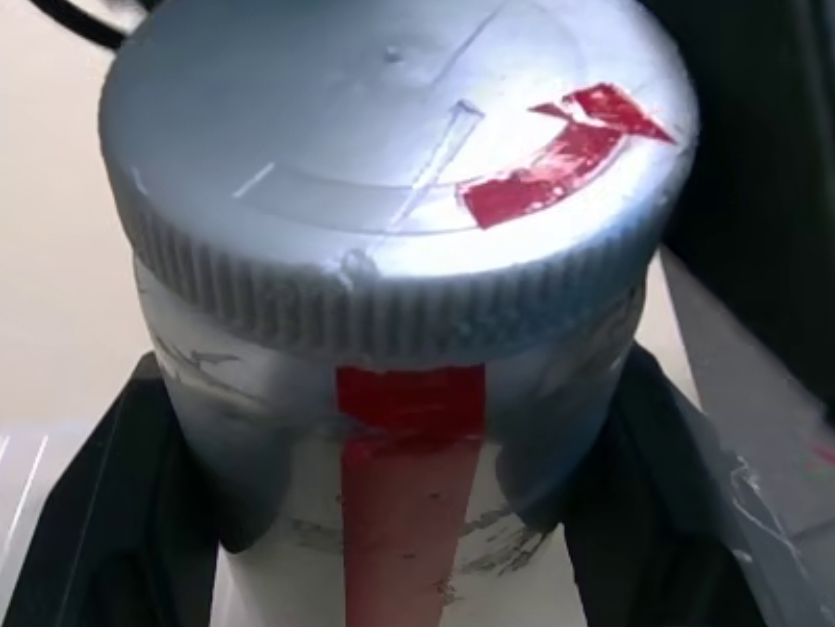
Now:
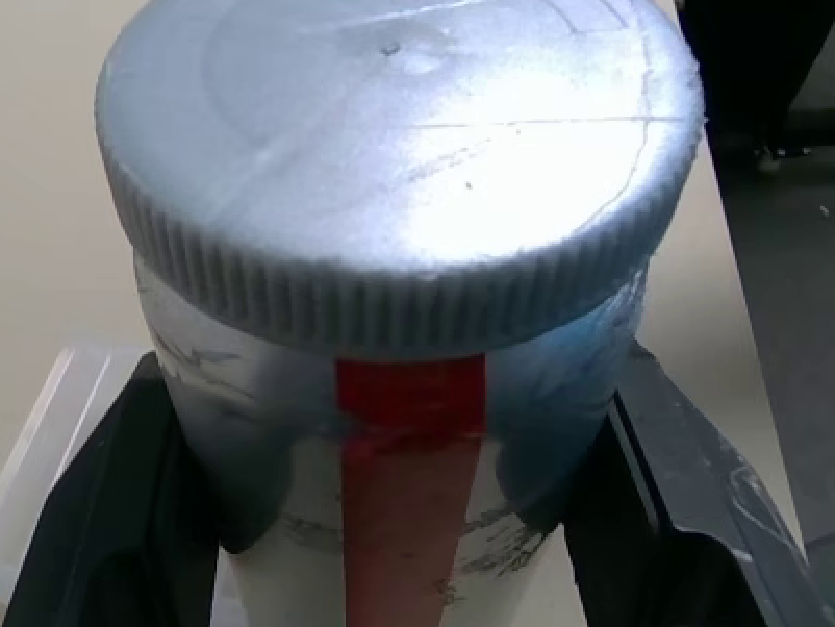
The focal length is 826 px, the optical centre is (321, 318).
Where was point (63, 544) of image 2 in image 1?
on the gripper
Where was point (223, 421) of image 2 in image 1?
on the gripper
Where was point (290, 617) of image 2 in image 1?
on the gripper
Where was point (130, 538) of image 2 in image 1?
on the gripper
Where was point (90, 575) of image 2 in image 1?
on the gripper
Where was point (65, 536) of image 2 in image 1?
on the gripper
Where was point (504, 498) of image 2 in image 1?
on the gripper
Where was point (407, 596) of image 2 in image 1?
on the gripper
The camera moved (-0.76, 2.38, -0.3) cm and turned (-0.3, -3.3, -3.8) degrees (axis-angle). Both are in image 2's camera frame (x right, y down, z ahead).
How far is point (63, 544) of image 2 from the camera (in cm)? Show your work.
Same point in image 1: it moves with the camera, so can't triangulate
Estimated depth ≈ 8.1 cm
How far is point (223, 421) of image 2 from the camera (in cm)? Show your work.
Same point in image 1: it moves with the camera, so can't triangulate
Estimated depth ≈ 8.2 cm
